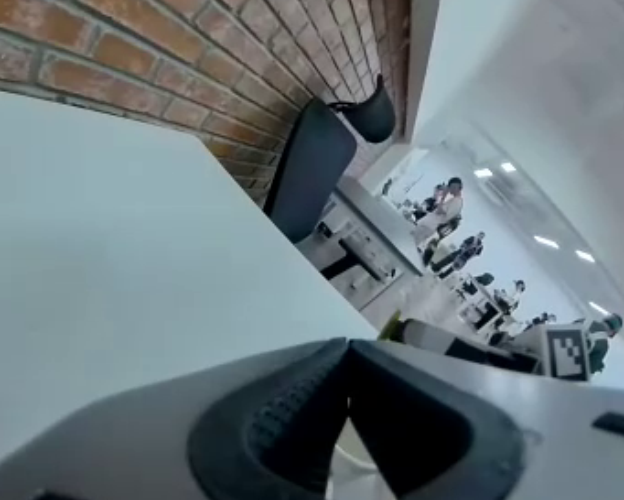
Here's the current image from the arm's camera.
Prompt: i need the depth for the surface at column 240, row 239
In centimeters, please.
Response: 45.0 cm

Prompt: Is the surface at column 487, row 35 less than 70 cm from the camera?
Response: nope

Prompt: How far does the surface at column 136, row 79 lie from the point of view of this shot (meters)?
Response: 0.365 m

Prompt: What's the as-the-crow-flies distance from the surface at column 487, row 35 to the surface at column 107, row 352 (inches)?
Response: 83.6 in

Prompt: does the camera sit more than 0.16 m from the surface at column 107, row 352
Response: yep

